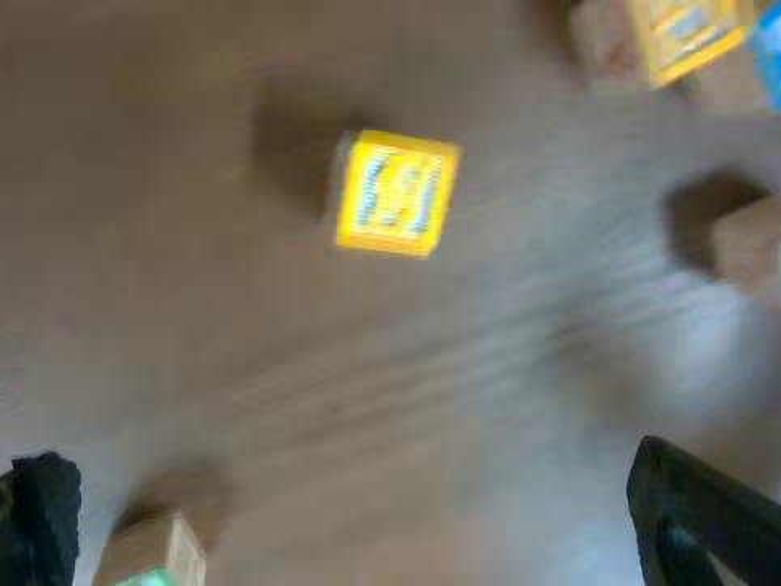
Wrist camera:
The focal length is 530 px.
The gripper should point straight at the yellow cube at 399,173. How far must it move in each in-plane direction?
right 0.018 m, up 0.037 m
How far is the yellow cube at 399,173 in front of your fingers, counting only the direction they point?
about 0.080 m
